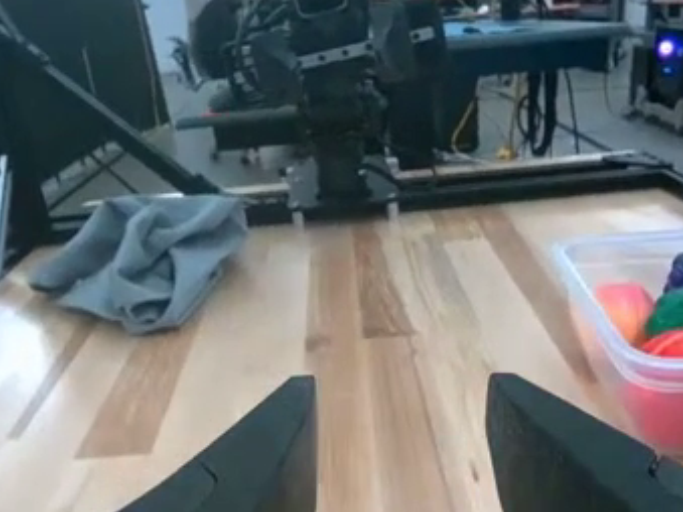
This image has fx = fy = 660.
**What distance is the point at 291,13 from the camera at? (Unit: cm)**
~56.1 centimetres

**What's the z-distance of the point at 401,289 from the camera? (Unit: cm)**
~56.0 centimetres

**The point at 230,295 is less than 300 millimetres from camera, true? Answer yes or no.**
No

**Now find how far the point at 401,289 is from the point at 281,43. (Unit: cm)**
~22.6 centimetres

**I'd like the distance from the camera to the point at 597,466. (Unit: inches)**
~2.7 inches

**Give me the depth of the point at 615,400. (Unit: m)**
~0.384 metres

